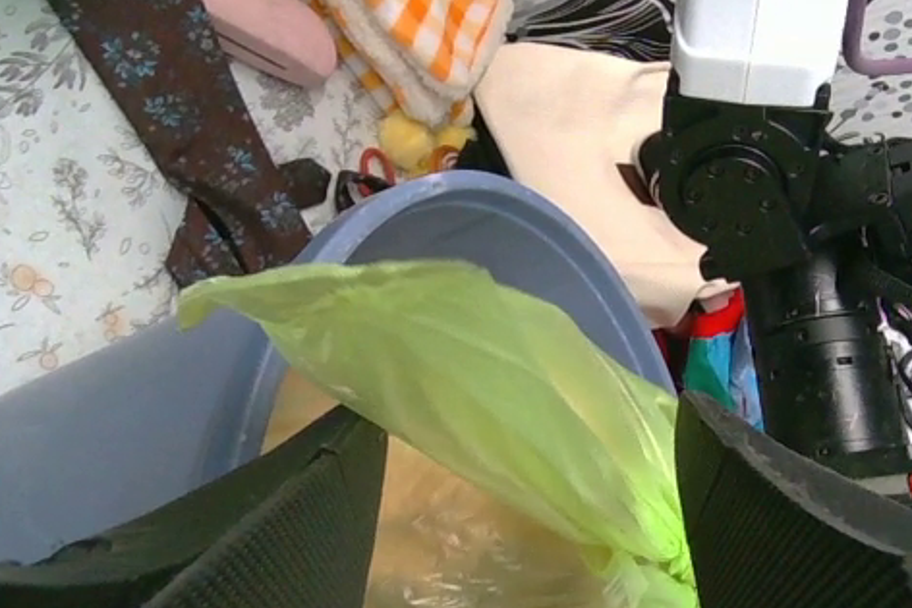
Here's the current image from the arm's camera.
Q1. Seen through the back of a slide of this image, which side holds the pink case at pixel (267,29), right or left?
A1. right

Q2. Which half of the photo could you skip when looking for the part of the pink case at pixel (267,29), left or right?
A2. right

